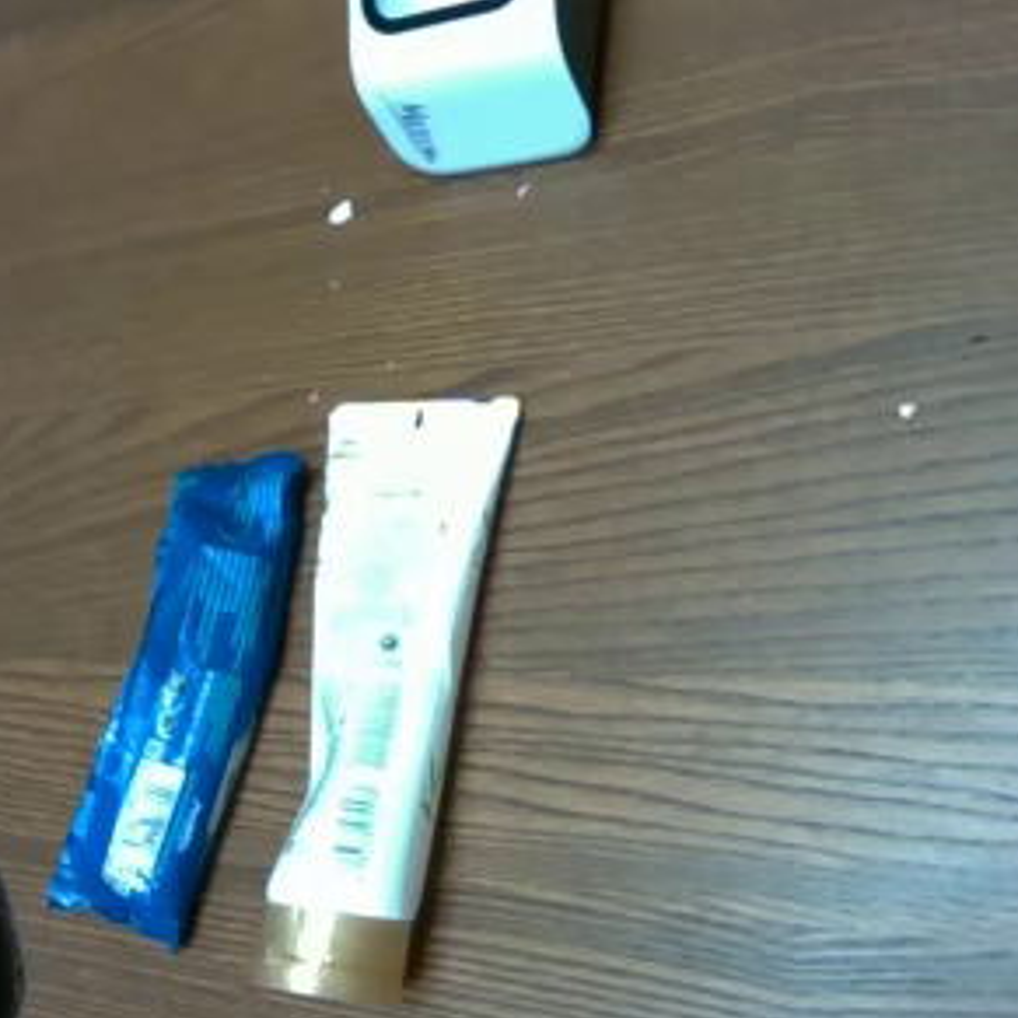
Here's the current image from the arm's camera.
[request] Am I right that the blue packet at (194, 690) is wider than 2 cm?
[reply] Yes.
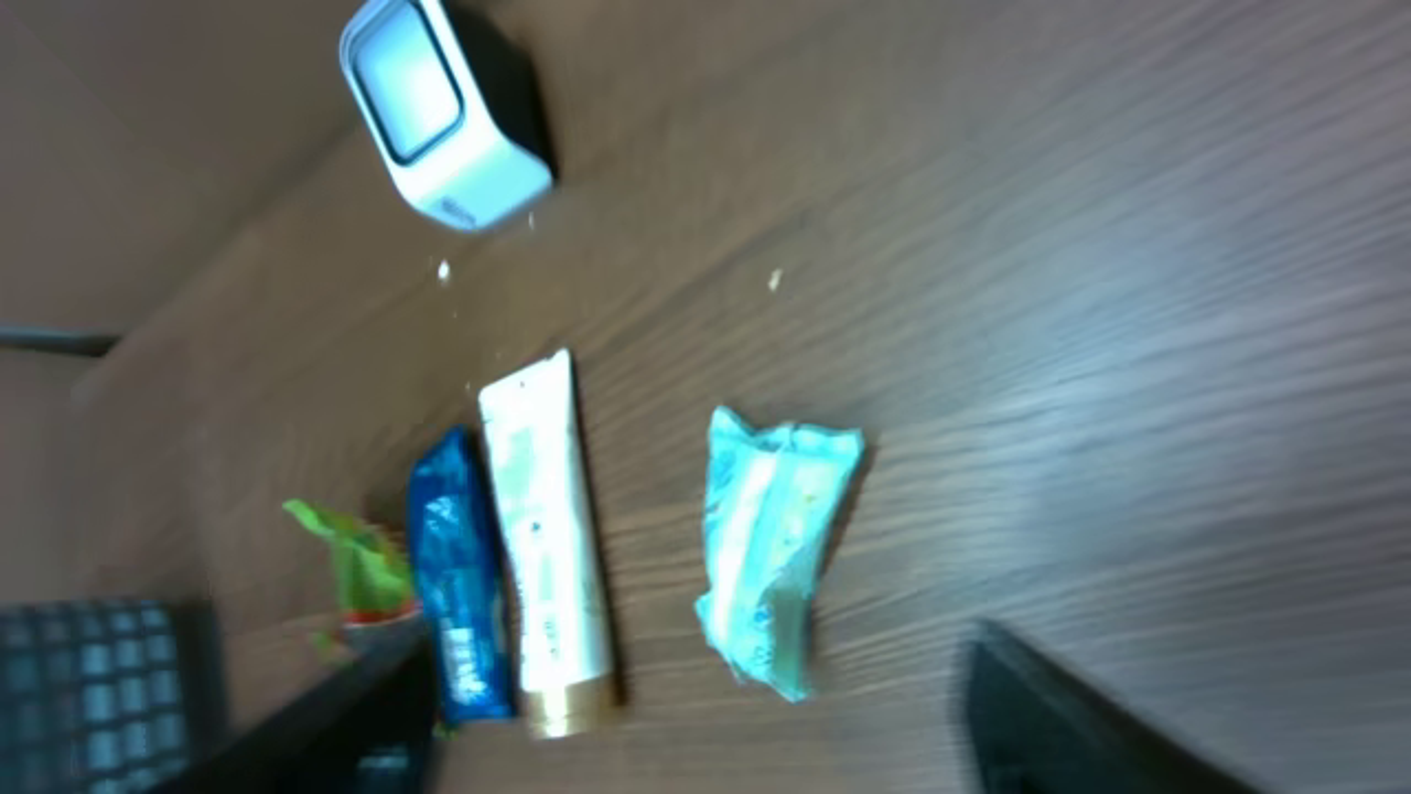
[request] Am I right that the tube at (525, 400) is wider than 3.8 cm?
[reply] Yes.
